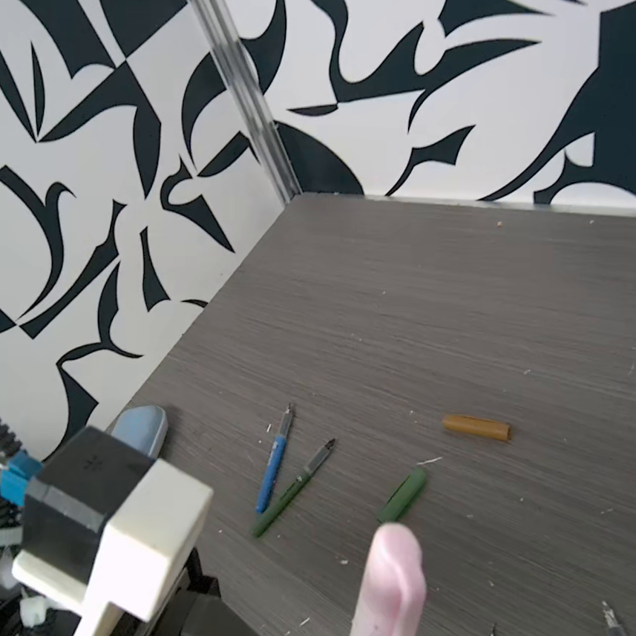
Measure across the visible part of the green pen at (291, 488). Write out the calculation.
Actual size: about 12.2 cm
Edges: (252, 535), (334, 439)
Size in pixels = sqrt((334 - 252)^2 + (535 - 439)^2) = 126 px
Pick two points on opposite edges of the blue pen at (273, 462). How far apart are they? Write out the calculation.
Actual size: about 12.3 cm
Edges: (259, 513), (291, 403)
Size in pixels = sqrt((291 - 259)^2 + (513 - 403)^2) = 115 px
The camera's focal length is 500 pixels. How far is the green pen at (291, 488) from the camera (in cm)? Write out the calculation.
Depth = focal length * actual size / size in pixels = 500 * 12.2 / 126 = 48.4 cm
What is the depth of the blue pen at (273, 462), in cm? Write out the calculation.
Depth = focal length * actual size / size in pixels = 500 * 12.3 / 115 = 53.5 cm
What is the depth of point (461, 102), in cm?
59.7
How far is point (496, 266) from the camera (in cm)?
56.6
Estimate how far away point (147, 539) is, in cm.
13.4
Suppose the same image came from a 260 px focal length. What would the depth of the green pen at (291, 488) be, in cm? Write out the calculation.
Depth = focal length * actual size / size in pixels = 260 * 12.2 / 126 = 25.2 cm
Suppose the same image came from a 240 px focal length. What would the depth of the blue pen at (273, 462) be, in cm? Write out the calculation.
Depth = focal length * actual size / size in pixels = 240 * 12.3 / 115 = 25.7 cm
